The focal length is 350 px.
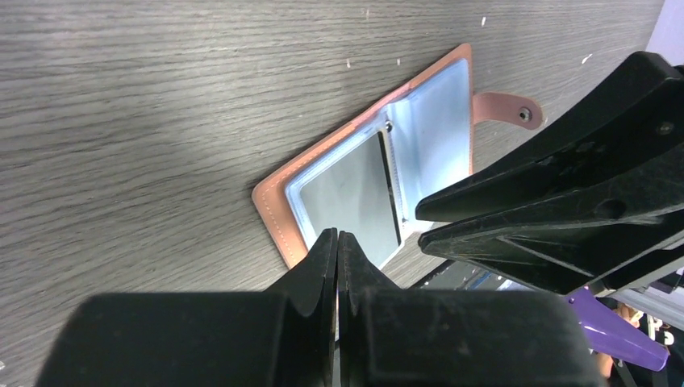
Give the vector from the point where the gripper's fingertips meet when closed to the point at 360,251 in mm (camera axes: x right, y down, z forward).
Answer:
(9, 1, -33)

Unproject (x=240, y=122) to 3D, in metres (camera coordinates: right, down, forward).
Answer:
(-0.038, -0.027, 0.131)

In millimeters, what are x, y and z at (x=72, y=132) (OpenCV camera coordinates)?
(-76, -18, 98)

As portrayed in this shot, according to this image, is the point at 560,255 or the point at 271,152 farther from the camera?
the point at 560,255

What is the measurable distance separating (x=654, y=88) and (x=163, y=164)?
0.190 meters

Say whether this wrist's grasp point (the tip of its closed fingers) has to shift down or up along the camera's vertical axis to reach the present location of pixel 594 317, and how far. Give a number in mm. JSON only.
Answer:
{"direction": "down", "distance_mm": 231}

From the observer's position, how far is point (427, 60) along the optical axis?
19.2 centimetres

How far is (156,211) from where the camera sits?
12.2cm

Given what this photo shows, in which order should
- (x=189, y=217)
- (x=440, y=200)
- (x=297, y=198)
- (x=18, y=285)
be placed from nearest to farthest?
(x=18, y=285), (x=189, y=217), (x=297, y=198), (x=440, y=200)

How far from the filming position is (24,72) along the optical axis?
0.286 feet

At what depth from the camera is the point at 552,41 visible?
0.297 metres

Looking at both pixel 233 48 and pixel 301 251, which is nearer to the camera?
pixel 233 48

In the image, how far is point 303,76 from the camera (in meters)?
0.142

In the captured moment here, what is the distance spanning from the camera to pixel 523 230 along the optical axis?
0.514 feet

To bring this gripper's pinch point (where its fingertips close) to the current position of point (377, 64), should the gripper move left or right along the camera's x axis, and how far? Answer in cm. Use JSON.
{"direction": "right", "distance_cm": 2.0}

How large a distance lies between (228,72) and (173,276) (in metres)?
0.080

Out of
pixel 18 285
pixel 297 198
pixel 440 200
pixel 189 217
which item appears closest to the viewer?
pixel 18 285

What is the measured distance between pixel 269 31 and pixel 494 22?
16.8cm

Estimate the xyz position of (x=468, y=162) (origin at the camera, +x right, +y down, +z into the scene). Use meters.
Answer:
(0.090, -0.023, 0.247)

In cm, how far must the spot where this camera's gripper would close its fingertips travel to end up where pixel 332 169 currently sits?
3.2

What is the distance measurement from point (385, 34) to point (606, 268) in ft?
0.490

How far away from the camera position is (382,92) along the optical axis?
17.7 centimetres

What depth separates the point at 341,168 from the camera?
6.46 inches

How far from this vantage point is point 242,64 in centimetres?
12.4

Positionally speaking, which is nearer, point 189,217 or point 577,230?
point 189,217

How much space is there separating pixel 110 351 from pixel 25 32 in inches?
3.76

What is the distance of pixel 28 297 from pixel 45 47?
0.241 ft
